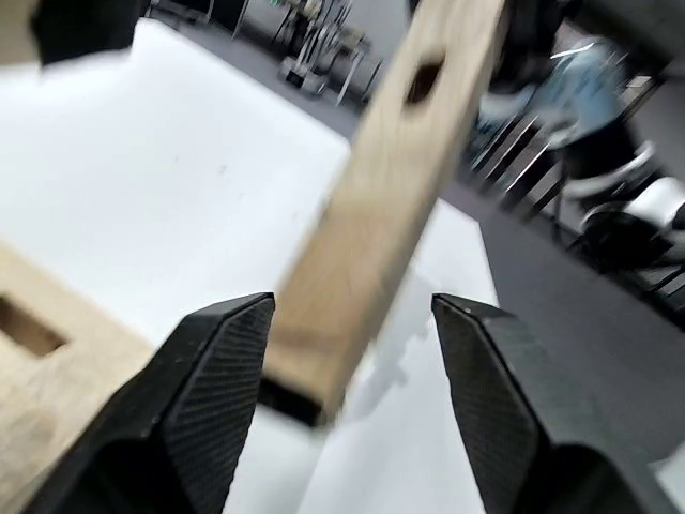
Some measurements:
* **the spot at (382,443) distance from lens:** 7.8 inches
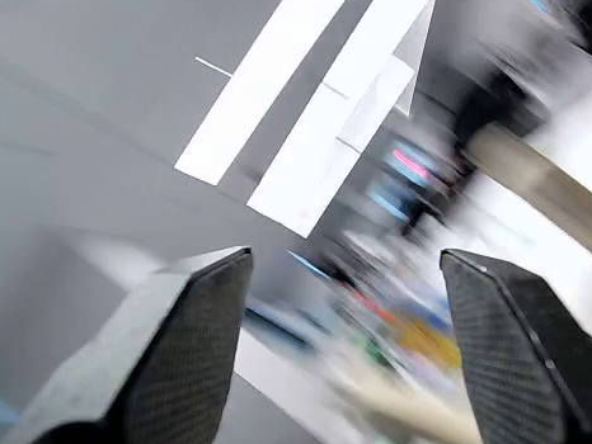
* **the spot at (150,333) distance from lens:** 2.4 inches
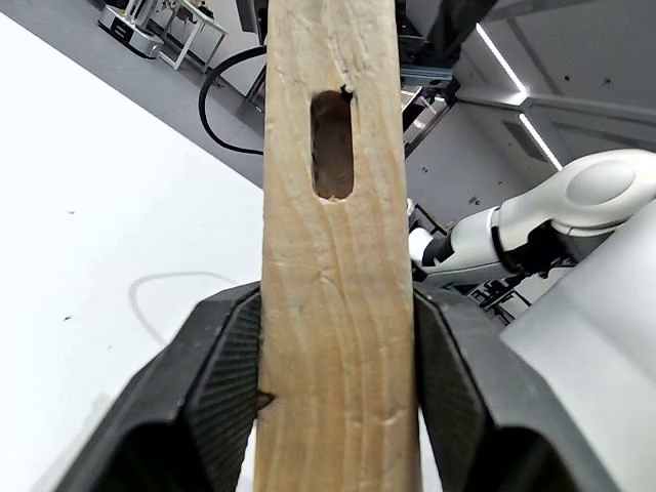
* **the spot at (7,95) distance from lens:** 12.8 inches
